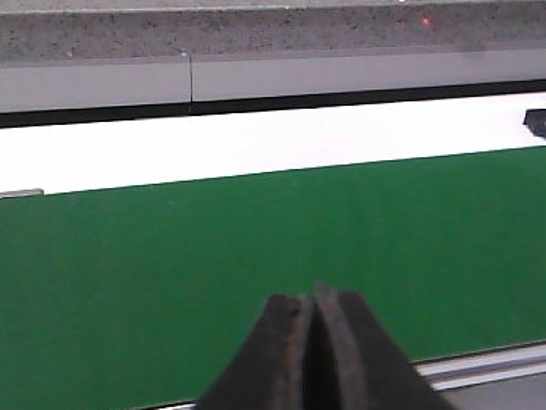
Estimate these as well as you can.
How far off is the green belt at [320, 260] from whoever took this picture, in mm?
381
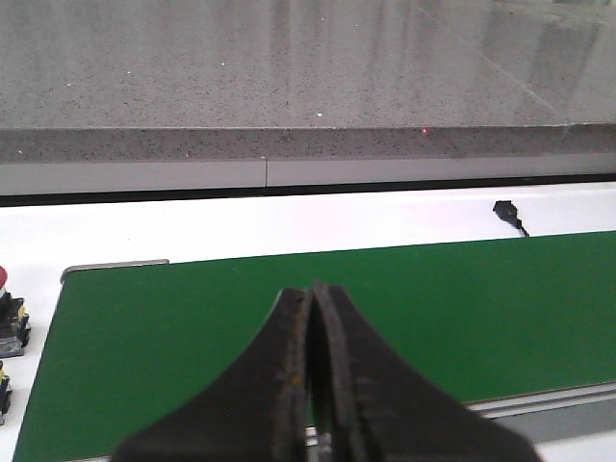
How far off is the red cap at [2, 278] from whoever took this picture, in mm?
355
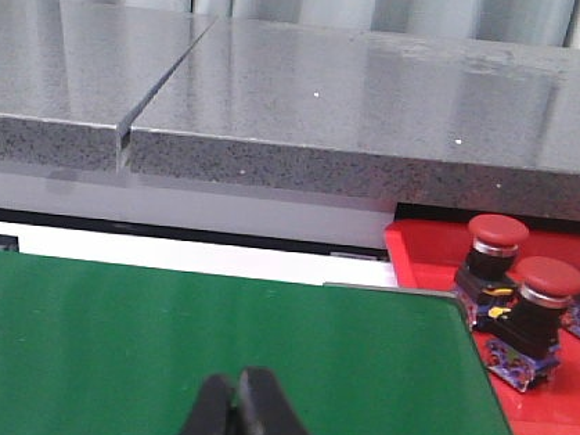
How far off is the red tray at [569, 407] from whoever took this picture, in mm?
398
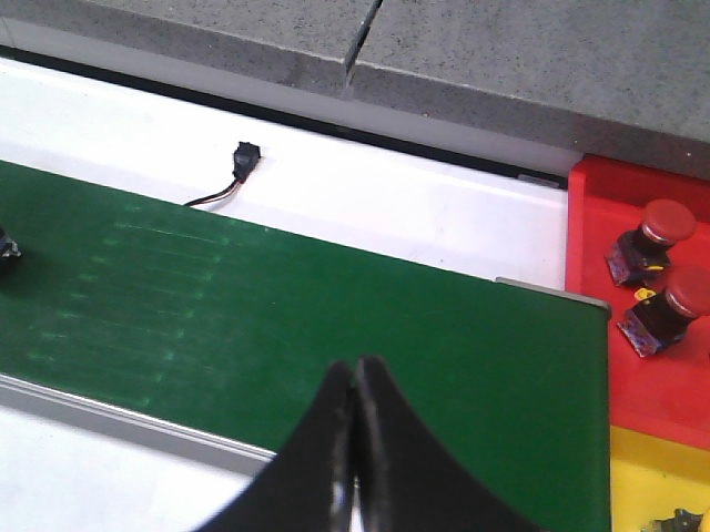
How far off is the surface at [115, 123] from whoever took this picture, in mm?
533
